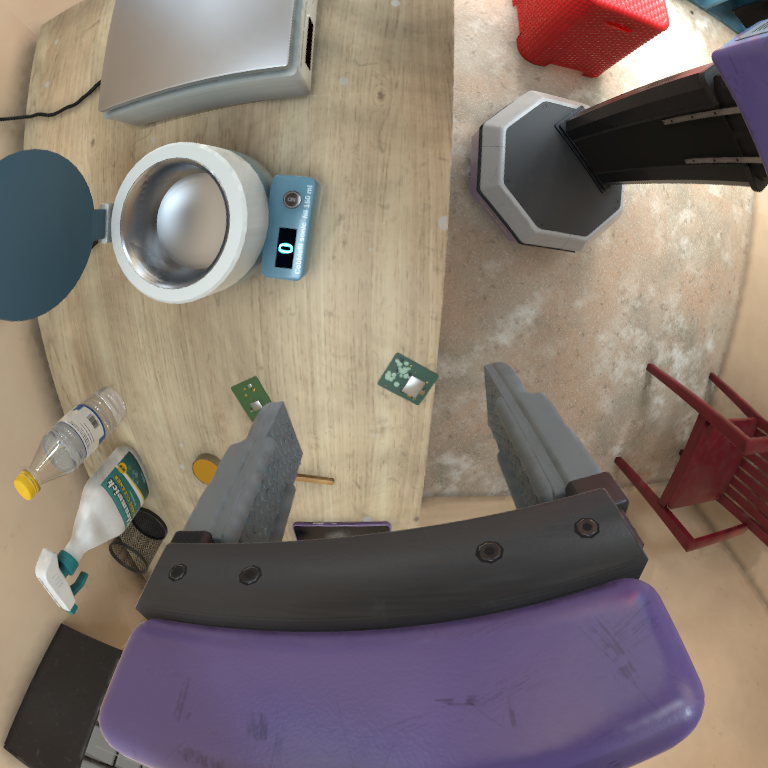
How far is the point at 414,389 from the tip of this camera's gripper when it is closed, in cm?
29.8

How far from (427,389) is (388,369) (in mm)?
55

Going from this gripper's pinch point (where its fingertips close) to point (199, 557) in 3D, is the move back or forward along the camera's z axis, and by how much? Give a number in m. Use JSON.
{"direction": "back", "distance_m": 0.088}

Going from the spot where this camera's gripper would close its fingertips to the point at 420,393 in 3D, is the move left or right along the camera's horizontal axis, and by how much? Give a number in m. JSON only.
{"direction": "right", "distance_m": 0.043}

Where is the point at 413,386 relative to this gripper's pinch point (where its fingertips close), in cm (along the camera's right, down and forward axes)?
(3.4, -0.9, 29.4)

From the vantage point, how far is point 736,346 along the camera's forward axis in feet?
4.125

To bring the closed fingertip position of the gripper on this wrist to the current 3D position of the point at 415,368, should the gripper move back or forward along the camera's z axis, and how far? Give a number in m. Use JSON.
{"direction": "forward", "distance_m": 0.287}

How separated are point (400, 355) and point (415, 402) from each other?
0.214ft

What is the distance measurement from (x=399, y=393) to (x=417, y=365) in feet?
0.140

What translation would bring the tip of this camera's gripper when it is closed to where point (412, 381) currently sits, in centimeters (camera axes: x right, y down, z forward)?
(3.3, -1.5, 29.1)

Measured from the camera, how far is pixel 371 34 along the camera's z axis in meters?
0.272

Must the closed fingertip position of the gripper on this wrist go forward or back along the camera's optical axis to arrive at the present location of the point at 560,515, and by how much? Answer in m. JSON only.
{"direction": "back", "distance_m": 0.095}

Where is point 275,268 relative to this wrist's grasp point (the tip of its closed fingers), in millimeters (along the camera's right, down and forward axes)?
(-108, -125, 190)

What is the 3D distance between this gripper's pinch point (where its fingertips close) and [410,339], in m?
0.281

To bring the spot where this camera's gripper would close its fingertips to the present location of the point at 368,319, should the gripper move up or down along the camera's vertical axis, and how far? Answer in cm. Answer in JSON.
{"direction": "up", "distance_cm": 8.5}

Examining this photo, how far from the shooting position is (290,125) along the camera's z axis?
0.320 metres

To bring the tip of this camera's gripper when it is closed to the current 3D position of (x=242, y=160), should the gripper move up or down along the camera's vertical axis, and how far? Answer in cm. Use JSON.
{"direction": "up", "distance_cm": 22.1}

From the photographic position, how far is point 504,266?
4.018ft

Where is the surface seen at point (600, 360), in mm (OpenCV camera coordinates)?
(906, -98, 1374)

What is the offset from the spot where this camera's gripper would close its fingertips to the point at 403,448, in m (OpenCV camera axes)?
(0.025, 0.074, 0.338)
